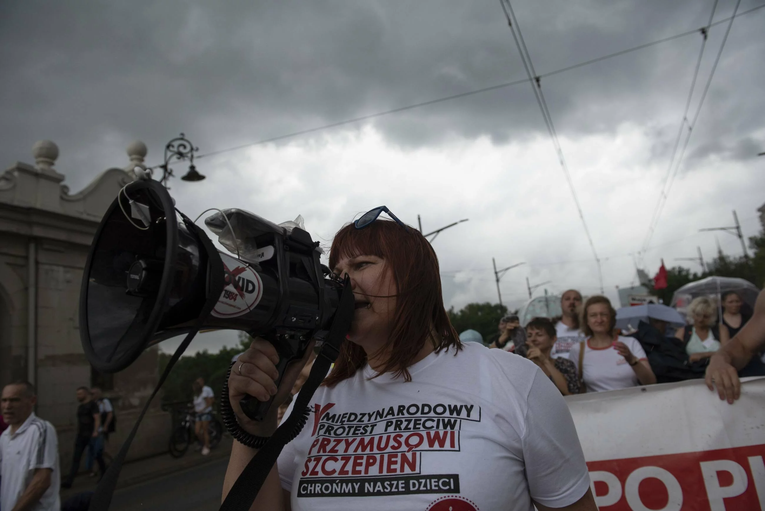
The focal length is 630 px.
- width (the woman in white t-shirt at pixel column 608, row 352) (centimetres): 47
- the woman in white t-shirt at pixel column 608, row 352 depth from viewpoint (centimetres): 461
